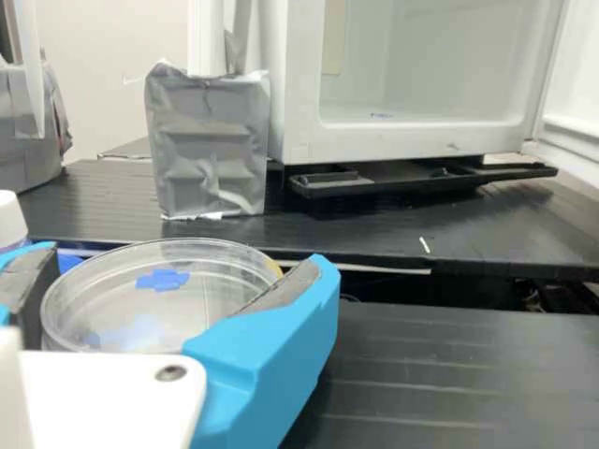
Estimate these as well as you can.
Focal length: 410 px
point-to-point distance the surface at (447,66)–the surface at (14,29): 115 cm.
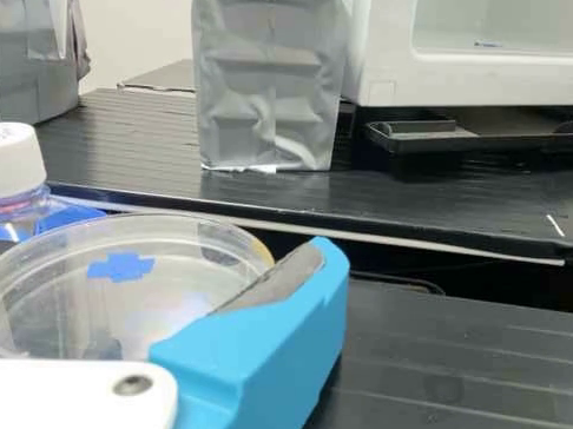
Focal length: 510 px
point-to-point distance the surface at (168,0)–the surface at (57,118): 77 cm.
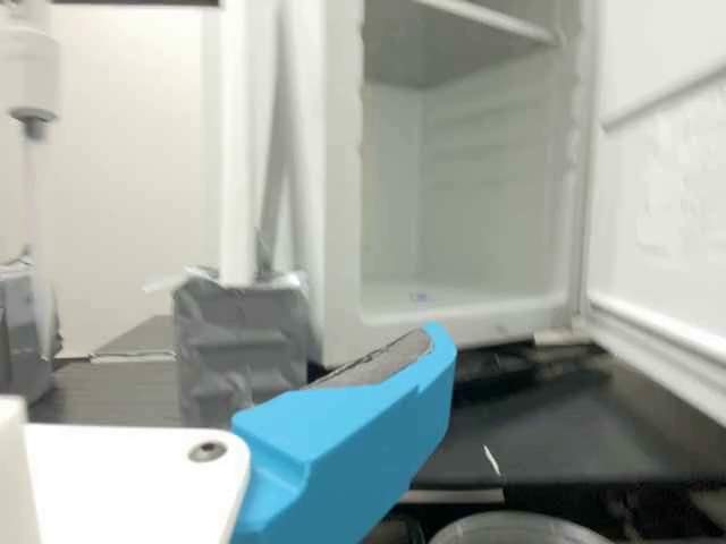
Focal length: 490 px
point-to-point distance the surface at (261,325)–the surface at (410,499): 16 cm.
